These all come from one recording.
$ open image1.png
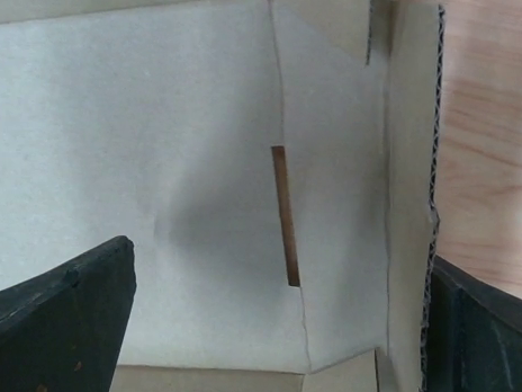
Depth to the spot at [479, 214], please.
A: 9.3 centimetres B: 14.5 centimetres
B
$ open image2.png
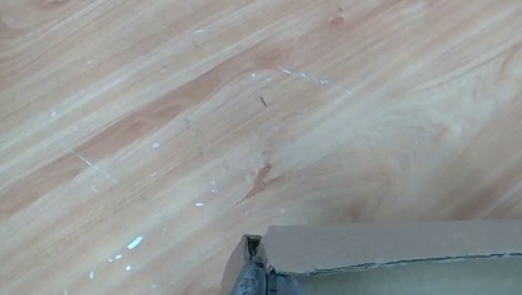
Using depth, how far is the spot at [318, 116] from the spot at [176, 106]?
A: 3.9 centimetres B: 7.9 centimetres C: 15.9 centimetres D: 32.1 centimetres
B
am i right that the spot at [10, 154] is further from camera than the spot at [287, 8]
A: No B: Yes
A
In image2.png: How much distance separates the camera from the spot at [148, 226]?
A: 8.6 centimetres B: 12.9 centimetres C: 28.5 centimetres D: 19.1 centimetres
C
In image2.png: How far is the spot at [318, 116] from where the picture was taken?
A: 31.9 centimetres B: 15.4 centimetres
A
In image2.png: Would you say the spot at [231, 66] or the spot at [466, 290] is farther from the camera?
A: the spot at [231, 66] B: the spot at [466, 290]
A
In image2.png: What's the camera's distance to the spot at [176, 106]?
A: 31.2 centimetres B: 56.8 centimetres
A
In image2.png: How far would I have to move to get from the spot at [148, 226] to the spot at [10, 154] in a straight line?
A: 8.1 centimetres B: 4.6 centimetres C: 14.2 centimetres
A
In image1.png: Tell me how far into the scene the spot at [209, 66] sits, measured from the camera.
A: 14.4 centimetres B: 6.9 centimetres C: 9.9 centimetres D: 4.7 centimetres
A
